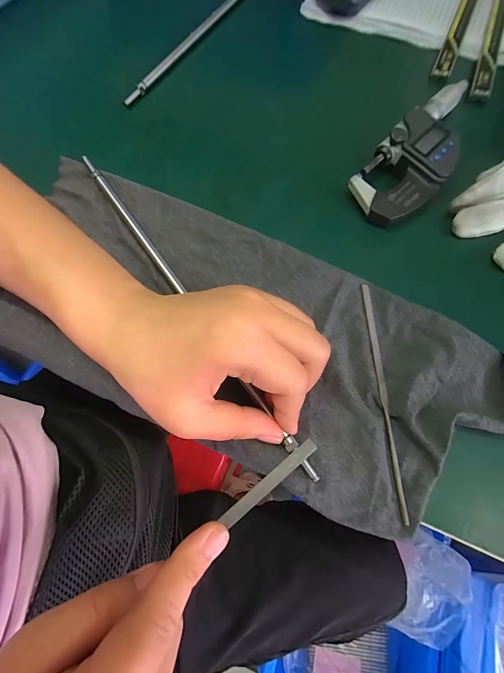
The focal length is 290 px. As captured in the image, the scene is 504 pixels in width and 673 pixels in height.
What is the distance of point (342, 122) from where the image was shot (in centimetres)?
43.9

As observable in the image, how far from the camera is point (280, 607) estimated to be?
1.018 ft

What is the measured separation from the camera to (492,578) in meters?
0.51

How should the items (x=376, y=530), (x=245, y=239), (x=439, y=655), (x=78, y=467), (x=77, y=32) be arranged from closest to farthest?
(x=376, y=530) < (x=245, y=239) < (x=78, y=467) < (x=77, y=32) < (x=439, y=655)

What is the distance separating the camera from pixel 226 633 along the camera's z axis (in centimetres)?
29.6

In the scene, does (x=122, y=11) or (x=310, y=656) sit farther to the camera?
(x=310, y=656)

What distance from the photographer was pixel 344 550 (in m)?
0.34

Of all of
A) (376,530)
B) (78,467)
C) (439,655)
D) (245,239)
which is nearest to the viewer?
(376,530)

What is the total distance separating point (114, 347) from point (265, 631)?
1.155 ft

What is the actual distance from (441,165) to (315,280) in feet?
0.42

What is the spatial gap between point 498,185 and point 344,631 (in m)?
0.44

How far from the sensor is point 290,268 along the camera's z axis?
201 mm

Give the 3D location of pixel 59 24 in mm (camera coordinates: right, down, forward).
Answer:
(-238, -386, 363)

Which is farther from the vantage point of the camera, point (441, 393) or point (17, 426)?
point (17, 426)

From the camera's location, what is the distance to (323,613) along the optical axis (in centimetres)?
31.3

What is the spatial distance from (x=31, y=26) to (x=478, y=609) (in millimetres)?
1052

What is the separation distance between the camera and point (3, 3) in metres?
0.31

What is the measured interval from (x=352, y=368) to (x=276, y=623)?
0.31 meters

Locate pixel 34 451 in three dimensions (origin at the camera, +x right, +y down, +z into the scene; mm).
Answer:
(-187, 99, 253)

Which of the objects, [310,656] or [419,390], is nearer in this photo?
[419,390]

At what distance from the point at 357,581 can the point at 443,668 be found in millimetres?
453

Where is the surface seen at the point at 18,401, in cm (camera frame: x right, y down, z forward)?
(-23.1, 6.4, 29.1)

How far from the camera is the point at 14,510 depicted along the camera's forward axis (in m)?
0.23
